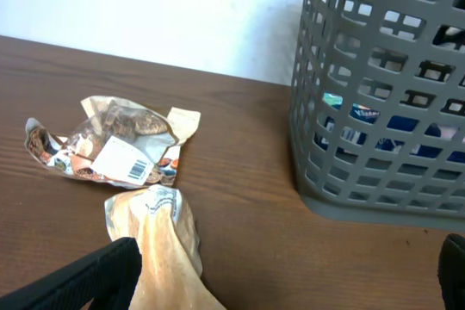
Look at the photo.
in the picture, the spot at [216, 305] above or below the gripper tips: below
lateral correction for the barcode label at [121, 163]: left
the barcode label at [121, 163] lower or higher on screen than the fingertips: higher
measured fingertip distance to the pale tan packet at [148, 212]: 15.7 cm
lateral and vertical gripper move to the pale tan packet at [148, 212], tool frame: left by 9.7 cm, down by 6.4 cm
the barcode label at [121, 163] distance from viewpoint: 27.3 cm
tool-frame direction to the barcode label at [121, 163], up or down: down
